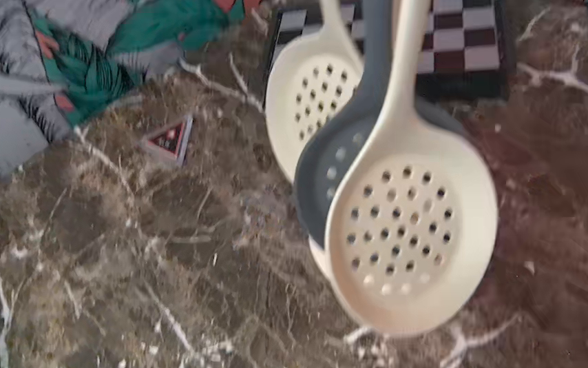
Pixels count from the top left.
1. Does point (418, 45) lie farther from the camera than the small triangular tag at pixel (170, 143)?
no
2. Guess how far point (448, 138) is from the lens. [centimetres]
25.1 cm
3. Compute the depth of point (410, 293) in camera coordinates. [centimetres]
26.4 cm
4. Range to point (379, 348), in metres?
0.361 m
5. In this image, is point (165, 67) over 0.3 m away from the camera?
yes
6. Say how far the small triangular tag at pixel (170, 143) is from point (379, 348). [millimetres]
314 mm
